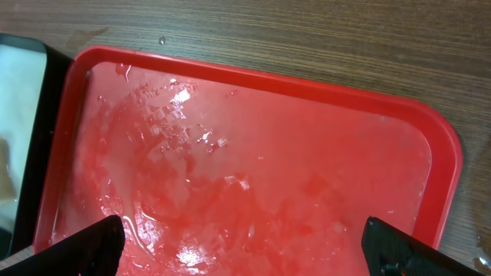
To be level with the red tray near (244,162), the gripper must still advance 14.1 cm.
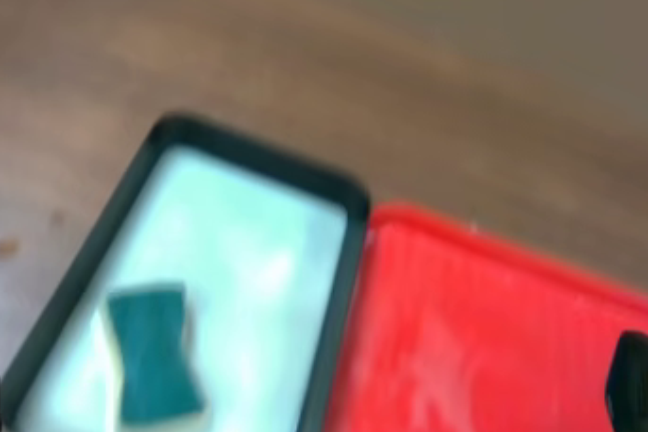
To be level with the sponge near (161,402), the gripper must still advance 19.3 cm.
